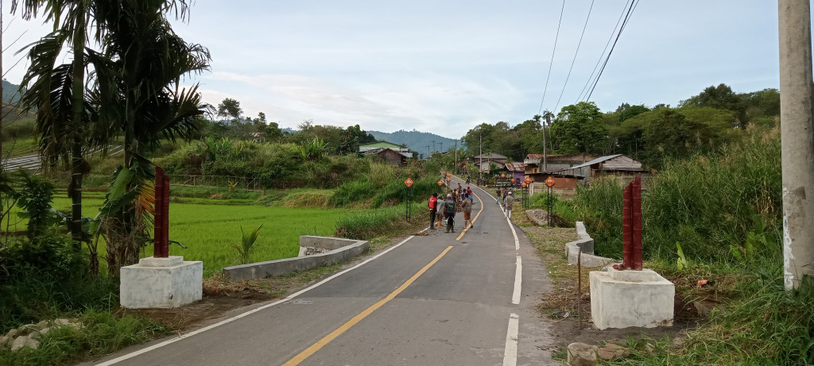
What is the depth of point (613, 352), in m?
4.865
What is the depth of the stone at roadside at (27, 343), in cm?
513.3
